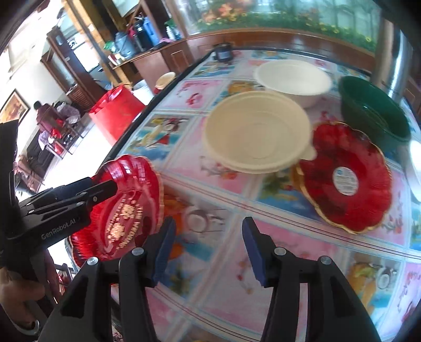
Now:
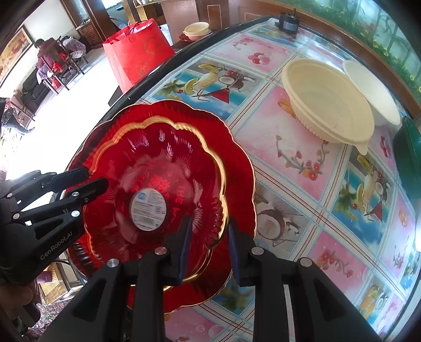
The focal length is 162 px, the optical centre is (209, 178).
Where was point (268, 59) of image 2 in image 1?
[201, 96]
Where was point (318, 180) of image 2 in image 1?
[238, 177]
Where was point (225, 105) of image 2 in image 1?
[166, 146]
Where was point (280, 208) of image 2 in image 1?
[204, 207]
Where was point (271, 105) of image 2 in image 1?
[197, 134]
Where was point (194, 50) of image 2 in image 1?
[149, 109]
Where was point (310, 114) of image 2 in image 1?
[207, 130]
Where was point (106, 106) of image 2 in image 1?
hidden
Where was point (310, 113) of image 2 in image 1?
[207, 130]
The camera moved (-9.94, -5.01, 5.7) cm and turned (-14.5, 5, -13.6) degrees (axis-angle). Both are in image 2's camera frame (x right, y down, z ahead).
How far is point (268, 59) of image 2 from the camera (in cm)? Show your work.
Same point in image 1: (201, 96)
Lens distortion: too large to triangulate
Depth by eye ~ 22.3 cm
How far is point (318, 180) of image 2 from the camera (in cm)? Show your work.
Same point in image 1: (238, 177)
Lens distortion: too large to triangulate
Depth by eye ~ 15.5 cm
